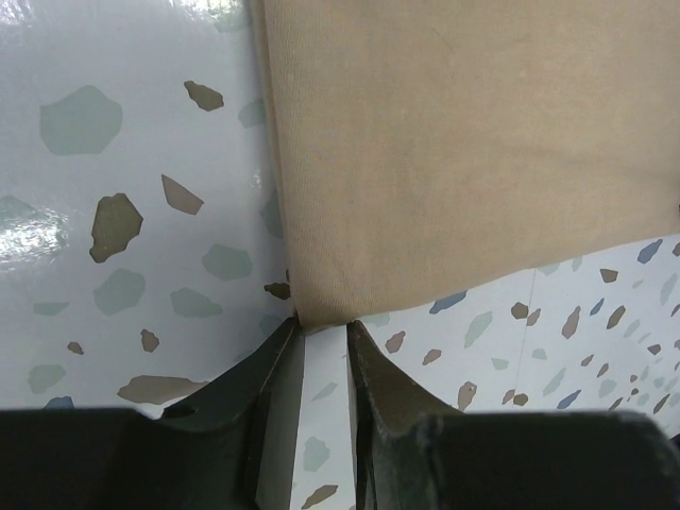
Compute the depth of point column 632, row 213 in camera coordinates. Answer in a sentence.
Answer:
The depth at point column 632, row 213 is 200 millimetres.
What is the Euclidean distance between point column 150, row 342 and point column 236, row 352? Answer in a sentence.
Answer:
Measured in 3D, the distance from point column 150, row 342 to point column 236, row 352 is 28 millimetres.
Say the depth of point column 454, row 118. Answer in a sentence.
Answer:
In this image, the depth of point column 454, row 118 is roughly 140 millimetres.
Relative to the camera, is point column 444, row 323 nearer than point column 245, row 298?
Answer:
Nope
